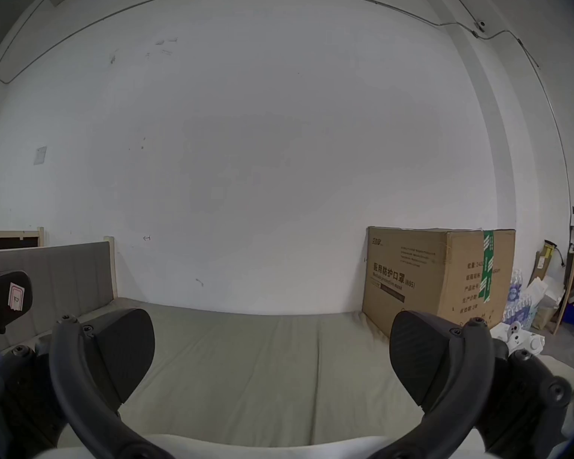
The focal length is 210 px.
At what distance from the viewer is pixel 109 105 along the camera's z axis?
3.156 ft

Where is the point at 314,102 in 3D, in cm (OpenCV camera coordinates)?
(17.1, -72.4, 107.0)

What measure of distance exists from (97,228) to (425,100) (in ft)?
7.875

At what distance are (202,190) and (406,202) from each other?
1.167 m

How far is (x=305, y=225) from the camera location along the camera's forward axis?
109.7 centimetres

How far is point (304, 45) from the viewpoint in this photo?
104.5 centimetres

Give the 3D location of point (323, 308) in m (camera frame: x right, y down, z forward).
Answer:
(0.207, 0.440, 1.124)

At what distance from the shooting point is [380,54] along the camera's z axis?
1079 mm

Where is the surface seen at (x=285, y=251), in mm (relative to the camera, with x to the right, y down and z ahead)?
(-8, 113, 1095)

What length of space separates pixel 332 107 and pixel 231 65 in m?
0.684

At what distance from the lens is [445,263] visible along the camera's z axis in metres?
0.549

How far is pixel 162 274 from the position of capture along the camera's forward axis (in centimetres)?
104.8

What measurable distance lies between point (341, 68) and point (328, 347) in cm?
154.0

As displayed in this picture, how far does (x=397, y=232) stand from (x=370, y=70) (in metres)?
1.093

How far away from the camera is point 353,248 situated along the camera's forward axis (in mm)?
1123

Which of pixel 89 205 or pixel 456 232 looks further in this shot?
pixel 89 205

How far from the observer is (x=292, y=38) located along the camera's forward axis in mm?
1037

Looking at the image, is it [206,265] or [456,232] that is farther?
[206,265]

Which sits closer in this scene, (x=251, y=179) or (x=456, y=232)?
(x=456, y=232)

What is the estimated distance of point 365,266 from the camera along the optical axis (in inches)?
44.68

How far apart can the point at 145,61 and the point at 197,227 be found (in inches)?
51.92
